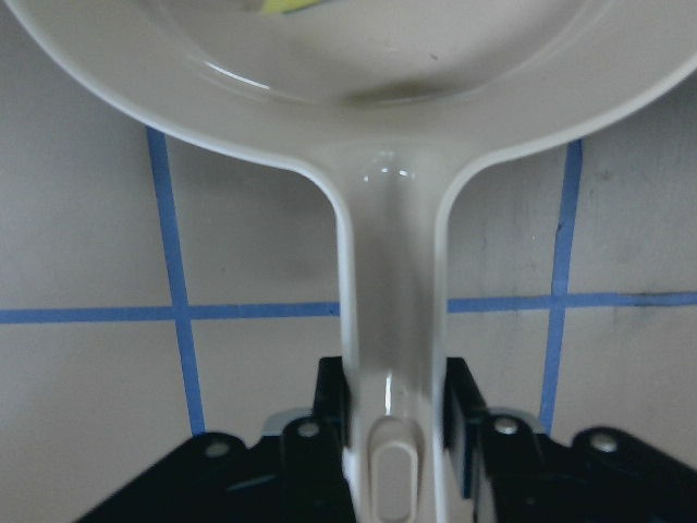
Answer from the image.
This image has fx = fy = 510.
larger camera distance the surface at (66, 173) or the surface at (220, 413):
The surface at (220, 413).
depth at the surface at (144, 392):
33.3 cm.
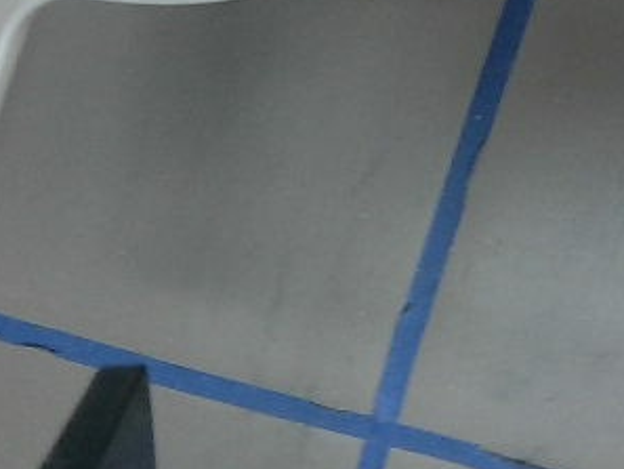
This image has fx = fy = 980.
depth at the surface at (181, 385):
36.9 cm.
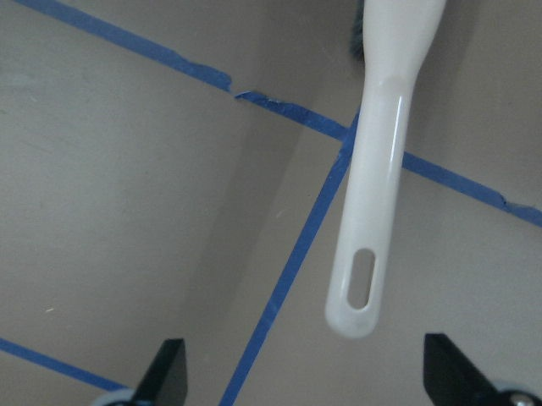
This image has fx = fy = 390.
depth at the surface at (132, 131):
24.9 cm.
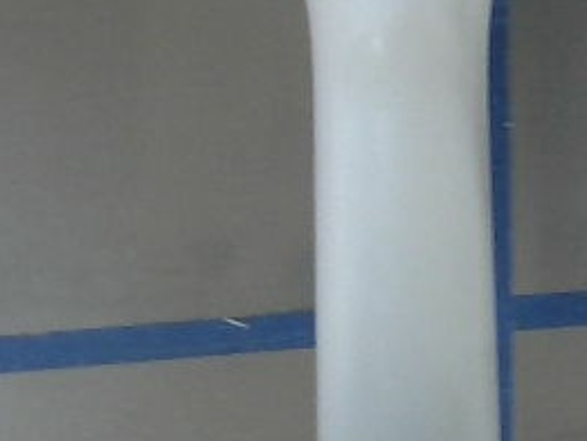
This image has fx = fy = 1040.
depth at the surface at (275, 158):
25.5 cm.
